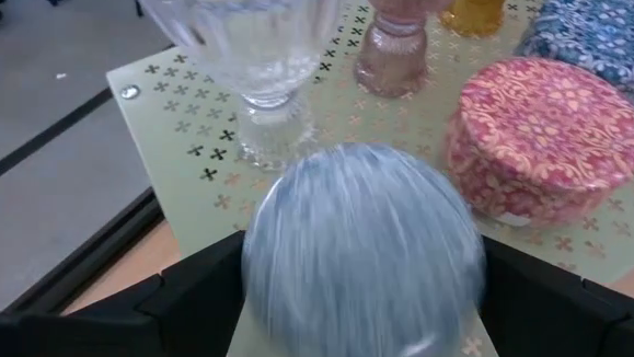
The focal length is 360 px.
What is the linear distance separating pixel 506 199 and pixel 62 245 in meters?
1.382

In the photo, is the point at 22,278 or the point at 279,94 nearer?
the point at 279,94

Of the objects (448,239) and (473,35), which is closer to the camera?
(448,239)

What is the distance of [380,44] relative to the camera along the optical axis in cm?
16.4

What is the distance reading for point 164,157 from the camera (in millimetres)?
161

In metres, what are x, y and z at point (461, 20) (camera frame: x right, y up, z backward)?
(0.084, 0.092, -0.206)

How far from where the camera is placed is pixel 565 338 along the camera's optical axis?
0.215 ft

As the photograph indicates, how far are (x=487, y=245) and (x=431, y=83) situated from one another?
0.372 feet

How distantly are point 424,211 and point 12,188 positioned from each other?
1.630 m

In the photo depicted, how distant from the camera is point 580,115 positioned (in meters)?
0.118

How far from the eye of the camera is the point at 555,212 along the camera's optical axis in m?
0.115

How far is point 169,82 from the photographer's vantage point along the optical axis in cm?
18.6

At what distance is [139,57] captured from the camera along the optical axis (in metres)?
1.664

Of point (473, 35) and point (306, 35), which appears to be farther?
point (473, 35)

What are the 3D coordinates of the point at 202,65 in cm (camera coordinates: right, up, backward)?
(-3.6, 3.5, -11.2)

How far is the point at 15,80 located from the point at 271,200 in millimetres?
2042

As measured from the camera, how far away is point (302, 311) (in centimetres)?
8.1

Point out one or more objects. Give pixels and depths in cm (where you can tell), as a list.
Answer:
- rack [188,127]: 17.0 cm
- blue holder [365,275]: 7.9 cm
- clear cup [248,29]
